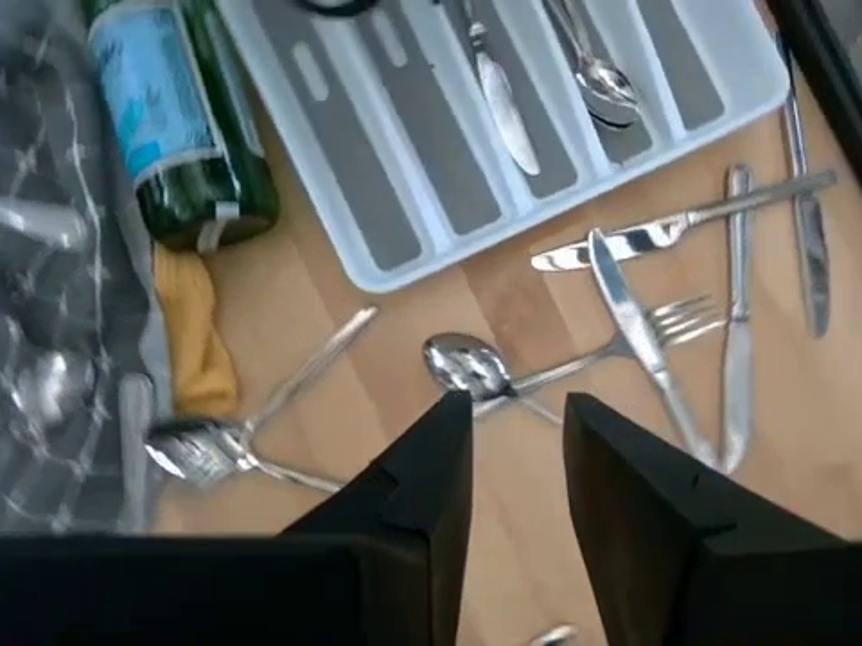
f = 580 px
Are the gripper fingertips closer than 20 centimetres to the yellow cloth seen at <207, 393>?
no

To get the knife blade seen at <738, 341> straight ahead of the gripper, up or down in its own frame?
down

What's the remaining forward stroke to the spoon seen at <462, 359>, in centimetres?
approx. 26.3 centimetres

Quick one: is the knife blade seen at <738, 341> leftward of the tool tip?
no

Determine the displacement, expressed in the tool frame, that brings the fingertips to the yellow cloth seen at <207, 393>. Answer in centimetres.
left 17.4 centimetres, down 11.8 centimetres, forward 23.3 centimetres

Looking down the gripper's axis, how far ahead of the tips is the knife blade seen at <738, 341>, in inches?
approx. 11.2 inches

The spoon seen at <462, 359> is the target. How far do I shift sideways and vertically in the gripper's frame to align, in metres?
left 0.012 metres, down 0.107 metres

